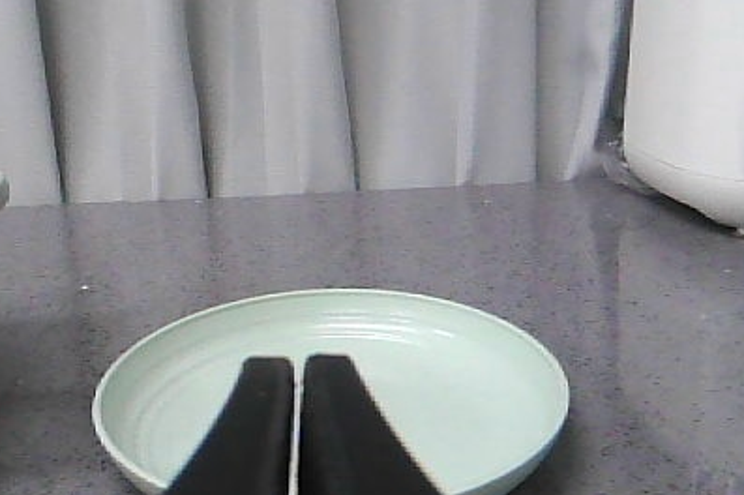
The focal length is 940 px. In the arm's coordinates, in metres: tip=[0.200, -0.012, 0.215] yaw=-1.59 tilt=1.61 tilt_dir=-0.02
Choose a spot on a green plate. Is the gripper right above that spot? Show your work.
Green plate: pixel (450, 379)
Spot straight below the gripper: below the picture
Error right in the picture ≈ 0.064 m
Error up in the picture ≈ 0.269 m
Picture right, in the arm's axes = (cos(yaw), sin(yaw)) = (cos(-1.59), sin(-1.59)) = (-0.019, -1.000)
Picture up, in the arm's axes = (-sin(yaw), cos(yaw)) = (1.000, -0.019)
Move = error right × picture right + error up × picture up = 0.064 × (-0.019, -1.000) + 0.269 × (1.000, -0.019) = (0.268, -0.069) m
Goal = tip + move = (0.200, -0.012) + (0.268, -0.069) = (0.468, -0.081) m
Distance to move = √(0.268² + (-0.069)²) = 0.277 m
Lined up (within 0.02 m)? 0.277 ≥ 0.02, so no
